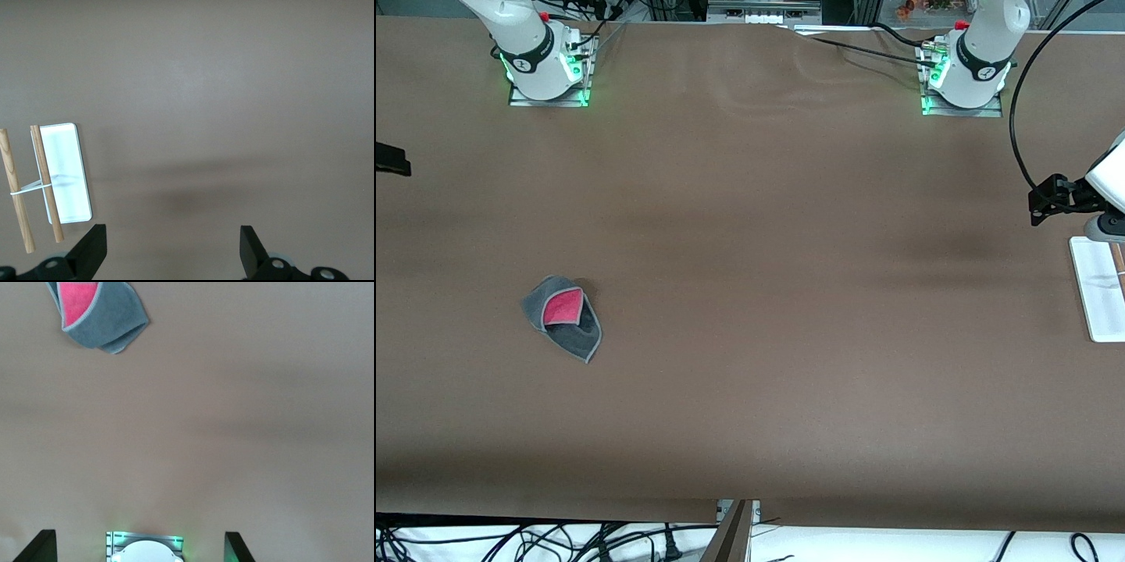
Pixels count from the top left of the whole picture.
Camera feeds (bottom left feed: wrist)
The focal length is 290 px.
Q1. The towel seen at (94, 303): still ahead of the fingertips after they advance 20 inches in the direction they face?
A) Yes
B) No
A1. B

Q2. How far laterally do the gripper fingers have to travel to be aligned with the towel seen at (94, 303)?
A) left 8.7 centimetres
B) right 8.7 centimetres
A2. A

